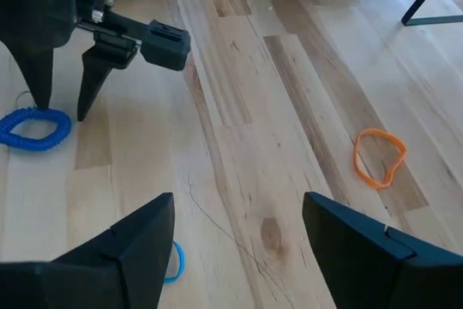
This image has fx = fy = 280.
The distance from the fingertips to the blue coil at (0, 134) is 9.0 in.
